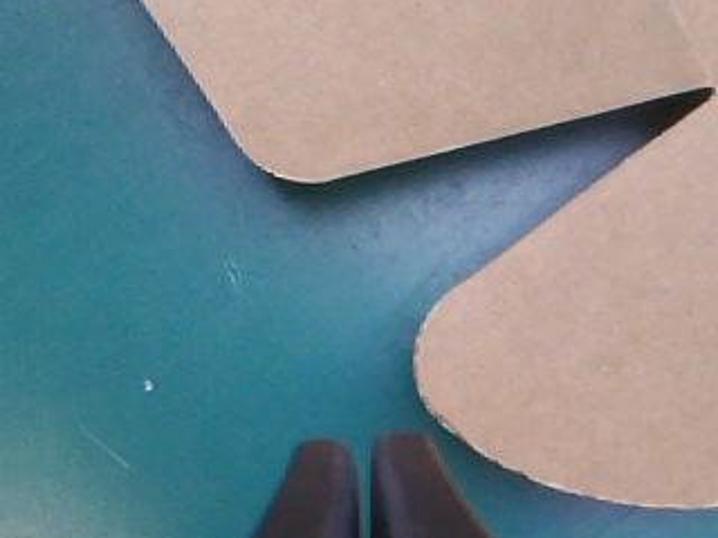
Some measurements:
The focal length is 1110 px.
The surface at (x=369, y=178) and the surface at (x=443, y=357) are 5 cm apart.
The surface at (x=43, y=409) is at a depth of 29 cm.
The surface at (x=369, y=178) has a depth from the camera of 29 cm.
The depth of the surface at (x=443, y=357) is 28 cm.
